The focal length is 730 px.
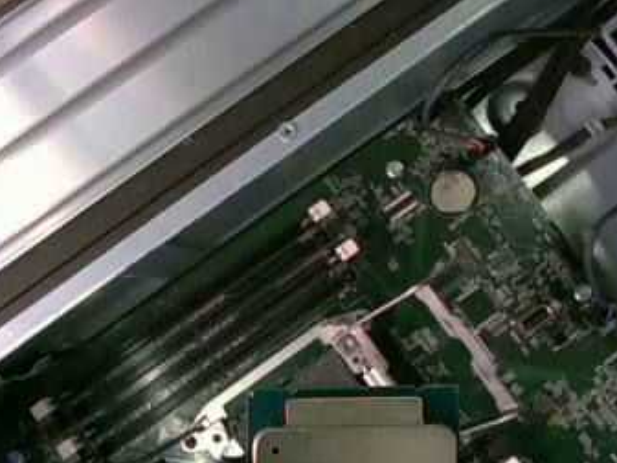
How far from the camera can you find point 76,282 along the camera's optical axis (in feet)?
0.599

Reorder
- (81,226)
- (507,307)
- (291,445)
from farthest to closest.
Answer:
(507,307) > (81,226) > (291,445)

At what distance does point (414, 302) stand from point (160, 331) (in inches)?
4.53

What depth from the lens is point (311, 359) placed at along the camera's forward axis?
32.6 centimetres

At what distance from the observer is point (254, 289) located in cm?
33.0

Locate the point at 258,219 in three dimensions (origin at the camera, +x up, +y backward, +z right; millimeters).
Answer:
(5, -331, -23)

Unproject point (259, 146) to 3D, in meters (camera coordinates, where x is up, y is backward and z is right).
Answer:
(0.022, -0.185, -0.012)

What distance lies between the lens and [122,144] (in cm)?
34.3

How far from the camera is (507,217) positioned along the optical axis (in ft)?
1.082

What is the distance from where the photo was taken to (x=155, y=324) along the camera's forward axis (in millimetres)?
330

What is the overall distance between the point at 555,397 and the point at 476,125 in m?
0.127

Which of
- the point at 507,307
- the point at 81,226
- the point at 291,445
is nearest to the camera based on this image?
the point at 291,445

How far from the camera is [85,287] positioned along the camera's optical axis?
0.601ft

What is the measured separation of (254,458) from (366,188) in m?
0.198

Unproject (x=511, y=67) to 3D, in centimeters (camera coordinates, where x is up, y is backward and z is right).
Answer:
(8.0, -34.8, 9.8)

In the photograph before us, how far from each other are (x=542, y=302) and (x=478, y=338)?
3.4cm

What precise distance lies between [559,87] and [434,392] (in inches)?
8.78

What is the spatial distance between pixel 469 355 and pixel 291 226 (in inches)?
3.88

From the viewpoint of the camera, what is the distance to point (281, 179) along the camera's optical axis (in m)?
0.287

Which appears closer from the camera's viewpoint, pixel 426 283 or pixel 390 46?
pixel 390 46

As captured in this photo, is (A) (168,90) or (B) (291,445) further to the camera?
(A) (168,90)

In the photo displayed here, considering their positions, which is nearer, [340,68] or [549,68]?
[340,68]

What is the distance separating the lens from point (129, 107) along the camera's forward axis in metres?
0.344
